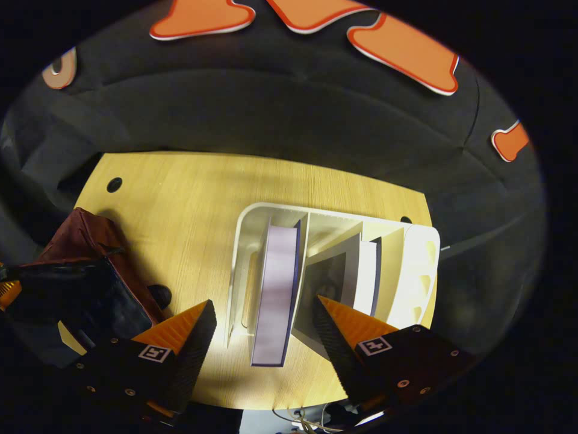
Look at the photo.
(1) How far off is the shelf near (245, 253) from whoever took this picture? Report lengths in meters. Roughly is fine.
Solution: ~0.38 m.
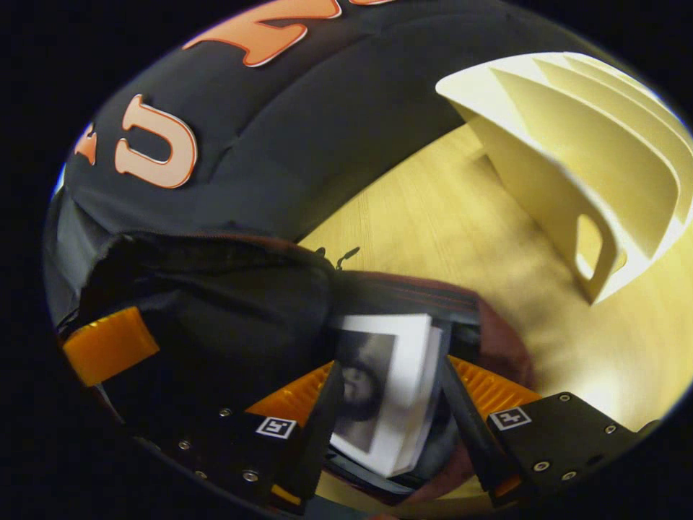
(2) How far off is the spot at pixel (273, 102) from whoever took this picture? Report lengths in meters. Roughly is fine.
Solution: ~0.29 m.
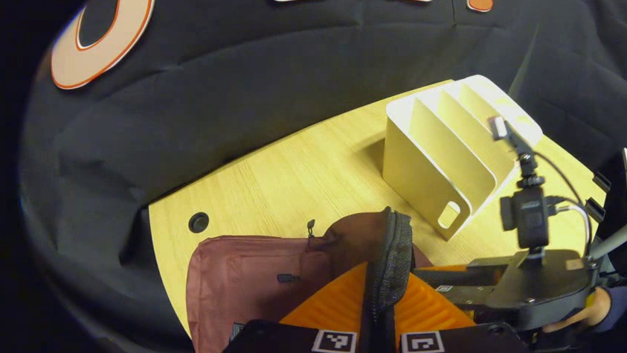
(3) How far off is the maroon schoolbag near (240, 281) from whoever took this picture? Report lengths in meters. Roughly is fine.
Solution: ~0.31 m.
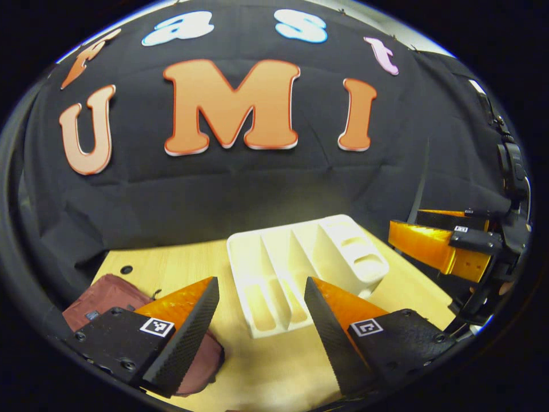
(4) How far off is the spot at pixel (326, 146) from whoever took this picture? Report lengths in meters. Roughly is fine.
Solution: ~0.57 m.
